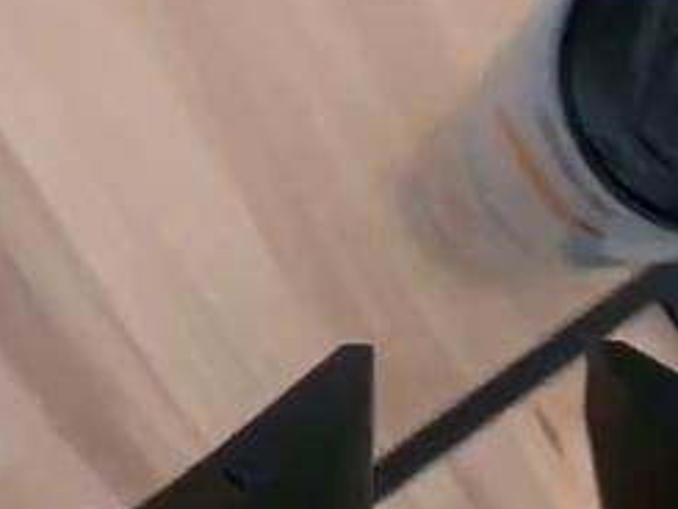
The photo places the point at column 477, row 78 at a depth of 29.9 centimeters.
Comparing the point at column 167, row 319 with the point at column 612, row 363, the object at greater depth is the point at column 167, row 319.
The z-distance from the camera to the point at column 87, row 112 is 29.0 centimeters.
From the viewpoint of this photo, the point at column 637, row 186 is 14.9 centimeters away.
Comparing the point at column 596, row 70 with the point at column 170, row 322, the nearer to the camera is the point at column 596, row 70.
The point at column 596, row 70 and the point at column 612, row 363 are 6.2 centimeters apart.
